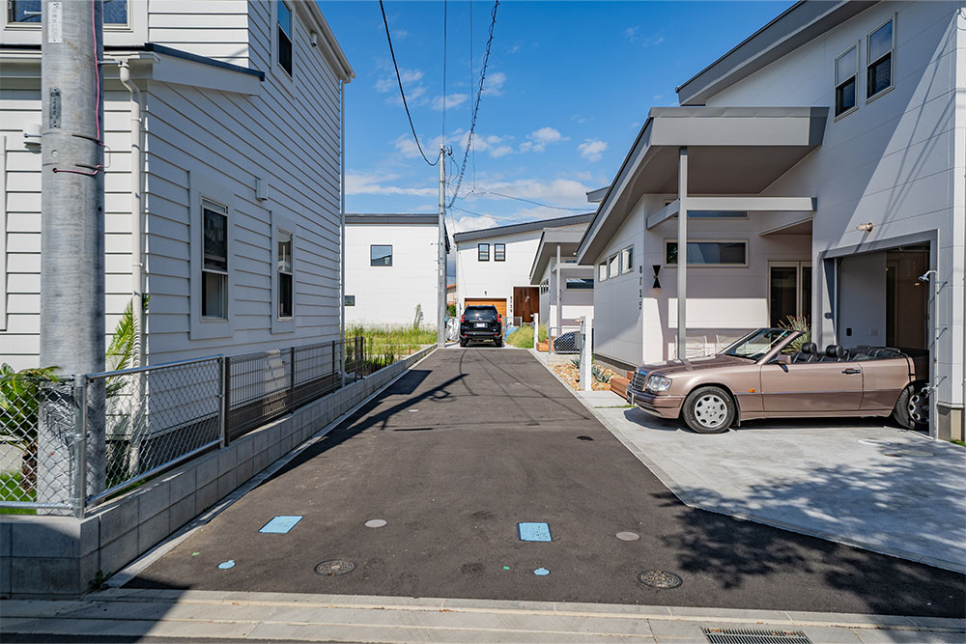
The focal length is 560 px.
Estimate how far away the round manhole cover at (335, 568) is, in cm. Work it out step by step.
Endpoints: (314, 571), (355, 564)
True size ≈ 28.8 cm
Size in the image = √((355 - 314)² + (571 - 564)²) = 42 px
Distance from the camera = focal length × true size / size in the image = 560 × 28.8 / 42 = 384.0 cm
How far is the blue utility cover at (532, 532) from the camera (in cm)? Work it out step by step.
Endpoints: (518, 532), (550, 532)
True size ≈ 25.8 cm
Size in the image = 550 - 518 = 32 px
Distance from the camera = focal length × true size / size in the image = 560 × 25.8 / 32 = 451.5 cm
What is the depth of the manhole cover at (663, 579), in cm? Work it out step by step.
Endpoints: (638, 575), (682, 583)
True size ≈ 29.5 cm
Size in the image = √((682 - 638)² + (583 - 575)²) = 45 px
Distance from the camera = focal length × true size / size in the image = 560 × 29.5 / 45 = 367.1 cm
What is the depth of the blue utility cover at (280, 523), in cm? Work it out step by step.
Endpoints: (258, 532), (302, 516)
True size ≈ 38.5 cm
Size in the image = √((302 - 258)² + (532 - 516)²) = 47 px
Distance from the camera = focal length × true size / size in the image = 560 × 38.5 / 47 = 458.7 cm
